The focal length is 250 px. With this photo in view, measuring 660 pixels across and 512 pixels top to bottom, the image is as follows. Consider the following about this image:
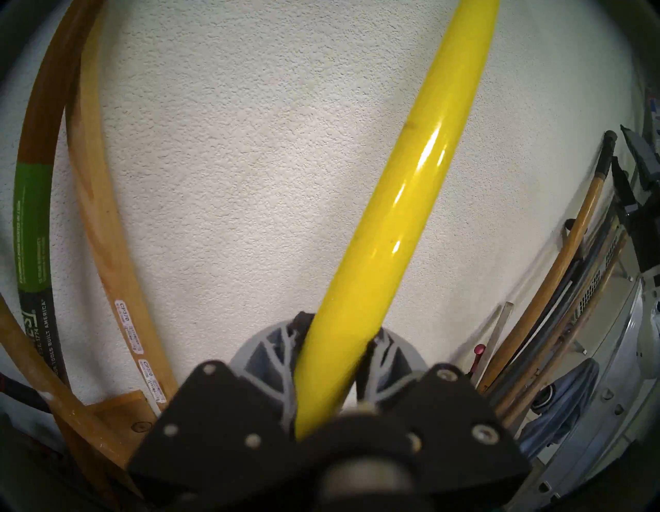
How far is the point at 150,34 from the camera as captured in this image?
6.05 inches

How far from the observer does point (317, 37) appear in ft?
0.673

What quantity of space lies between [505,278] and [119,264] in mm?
672

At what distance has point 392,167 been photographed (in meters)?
0.111

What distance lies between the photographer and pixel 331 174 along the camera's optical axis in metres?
0.270

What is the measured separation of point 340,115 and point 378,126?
4.8cm

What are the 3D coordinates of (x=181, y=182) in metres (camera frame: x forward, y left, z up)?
(0.218, 0.135, 0.066)

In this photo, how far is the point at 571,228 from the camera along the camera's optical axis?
55.3 cm

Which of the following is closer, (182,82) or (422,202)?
(422,202)

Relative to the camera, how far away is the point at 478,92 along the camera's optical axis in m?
0.294

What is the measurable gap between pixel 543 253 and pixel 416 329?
1.376ft

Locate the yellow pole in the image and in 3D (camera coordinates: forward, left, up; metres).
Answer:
(385, 228), at (0.106, -0.024, 0.011)

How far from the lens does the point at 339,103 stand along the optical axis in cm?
24.0

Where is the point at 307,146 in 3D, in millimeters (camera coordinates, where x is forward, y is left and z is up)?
(248, 21, 109)

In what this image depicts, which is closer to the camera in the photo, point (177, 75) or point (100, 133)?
point (100, 133)

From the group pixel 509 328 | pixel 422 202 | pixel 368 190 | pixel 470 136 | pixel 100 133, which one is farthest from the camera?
pixel 509 328

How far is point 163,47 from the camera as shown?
16.4cm

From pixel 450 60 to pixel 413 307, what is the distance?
0.384 meters
